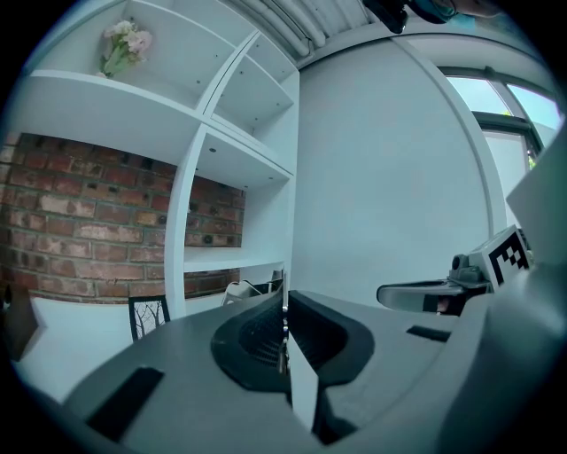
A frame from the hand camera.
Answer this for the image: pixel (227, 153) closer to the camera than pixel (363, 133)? yes
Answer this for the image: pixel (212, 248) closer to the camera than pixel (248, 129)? yes
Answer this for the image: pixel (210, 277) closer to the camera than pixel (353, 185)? yes
